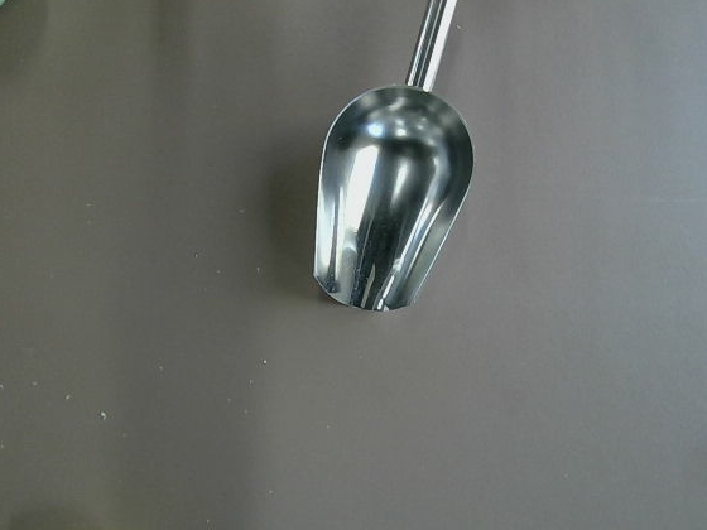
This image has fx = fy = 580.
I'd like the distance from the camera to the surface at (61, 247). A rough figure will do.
approximately 405 millimetres
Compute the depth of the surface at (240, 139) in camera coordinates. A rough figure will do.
approximately 411 millimetres
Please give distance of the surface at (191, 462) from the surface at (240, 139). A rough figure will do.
approximately 223 millimetres
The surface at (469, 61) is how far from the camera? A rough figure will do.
approximately 415 millimetres
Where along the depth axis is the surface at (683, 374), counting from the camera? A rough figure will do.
approximately 397 millimetres
